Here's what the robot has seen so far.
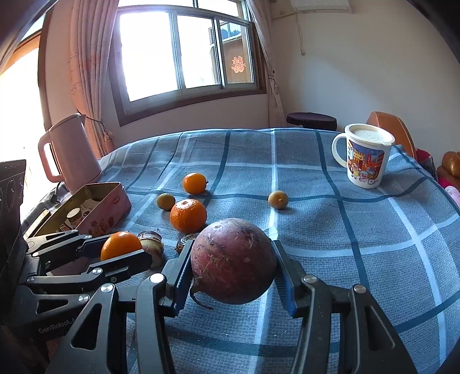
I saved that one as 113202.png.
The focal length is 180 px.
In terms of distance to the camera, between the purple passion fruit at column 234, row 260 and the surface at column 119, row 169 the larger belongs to the surface at column 119, row 169.
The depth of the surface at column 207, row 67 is 140.9 centimeters.
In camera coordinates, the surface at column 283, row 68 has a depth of 187.3 centimeters.
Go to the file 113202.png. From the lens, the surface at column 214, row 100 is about 150.8 centimeters away.
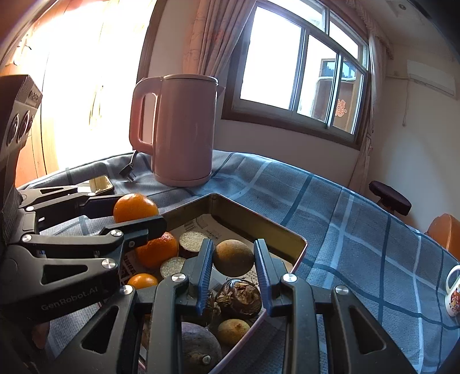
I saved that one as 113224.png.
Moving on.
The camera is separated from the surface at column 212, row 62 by 73.4 centimeters.
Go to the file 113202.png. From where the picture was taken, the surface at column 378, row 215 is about 19.1 centimeters away.
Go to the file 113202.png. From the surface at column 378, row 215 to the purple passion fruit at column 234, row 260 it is 24.1 centimeters.
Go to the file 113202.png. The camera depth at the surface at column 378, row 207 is 20.3 centimeters.
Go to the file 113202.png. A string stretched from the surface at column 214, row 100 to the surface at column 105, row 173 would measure 139.3 centimeters.
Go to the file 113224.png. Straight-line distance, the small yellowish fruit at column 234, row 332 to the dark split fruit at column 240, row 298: 3.3 centimeters.
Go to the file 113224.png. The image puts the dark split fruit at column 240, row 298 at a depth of 13.5 centimeters.
